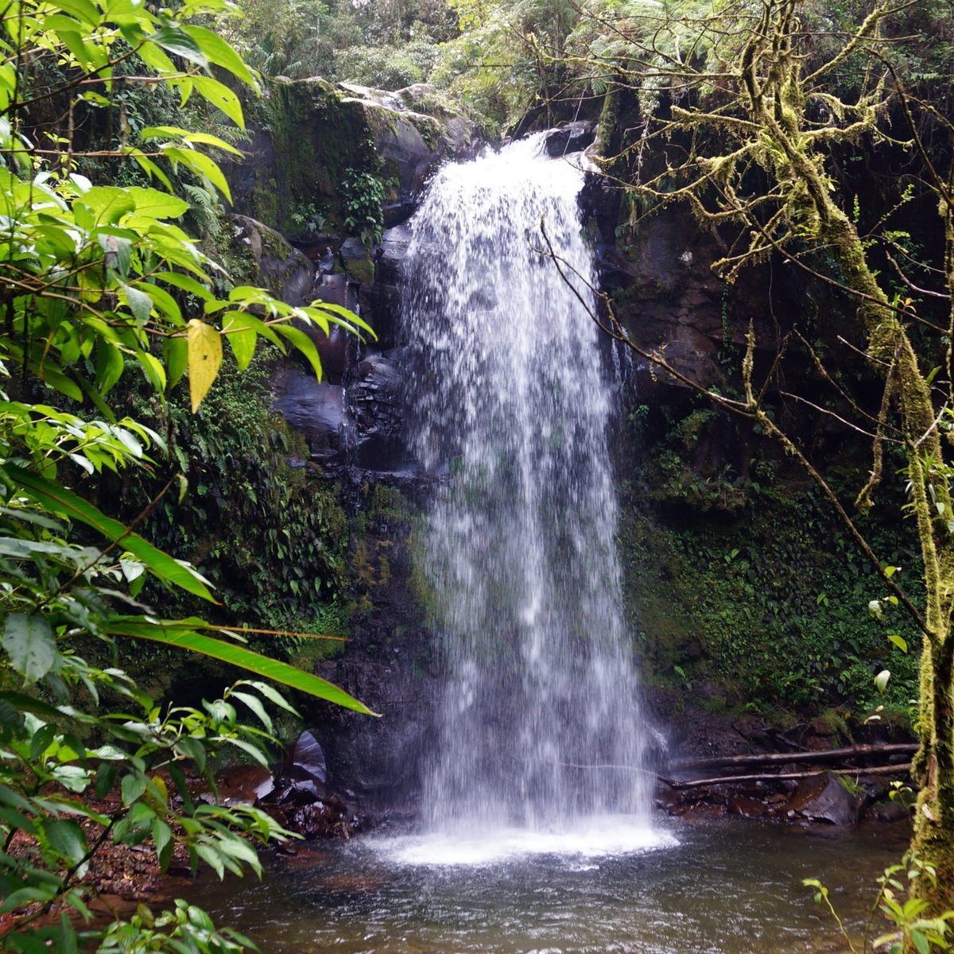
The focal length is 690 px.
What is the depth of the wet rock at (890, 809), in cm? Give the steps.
Endpoints: (871, 811), (909, 811)
True size ≈ 36.8 cm
Size in the image = 909 - 871 = 38 px
Depth = focal length · true size / size in the image = 690 · 36.8 / 38 = 668.2 cm
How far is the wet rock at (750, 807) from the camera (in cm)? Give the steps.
Endpoints: (728, 802), (766, 811)
True size ≈ 39.5 cm
Size in the image = √((766 - 728)² + (811 - 802)²) = 39 px
Depth = focal length · true size / size in the image = 690 · 39.5 / 39 = 698.8 cm
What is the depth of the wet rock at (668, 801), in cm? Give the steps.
Endpoints: (653, 799), (683, 799)
True size ≈ 31.3 cm
Size in the image = 683 - 653 = 30 px
Depth = focal length · true size / size in the image = 690 · 31.3 / 30 = 719.9 cm
